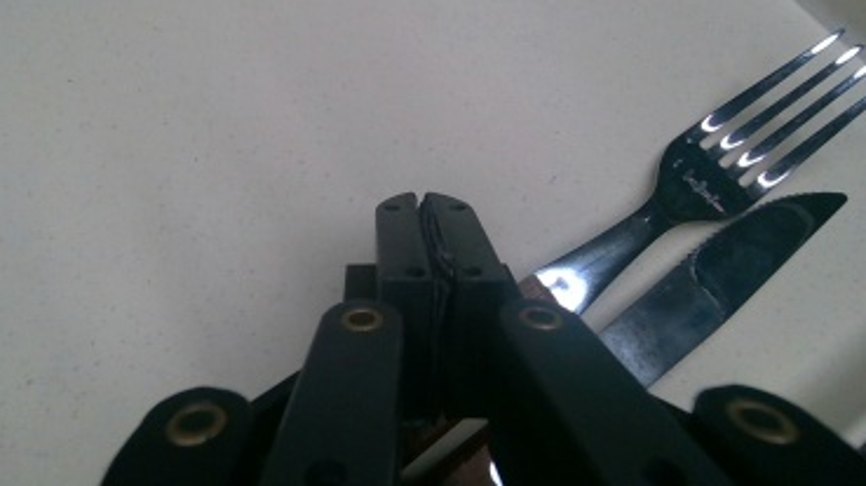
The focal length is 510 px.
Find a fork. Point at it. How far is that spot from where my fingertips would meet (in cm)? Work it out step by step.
Where the fingertips would meet: pixel (417, 234), depth ~ 11.2 cm
Fork: pixel (705, 193), depth ~ 12.4 cm
Forward = object depth - fingertip depth = 12.4 - 11.2 = 1.2 cm
Right of the fingertips ~ 7.1 cm
Down from the fingertips ~ -0.9 cm
Distance = sqrt(forward**2 + right**2 + down**2) = sqrt(1.2**2 + 7.1**2 + (-0.9)**2) = 7.3 cm
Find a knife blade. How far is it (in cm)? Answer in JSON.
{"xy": [707, 287], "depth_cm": 11.3}
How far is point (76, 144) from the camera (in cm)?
11.9
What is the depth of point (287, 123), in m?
0.126
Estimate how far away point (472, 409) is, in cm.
7.8
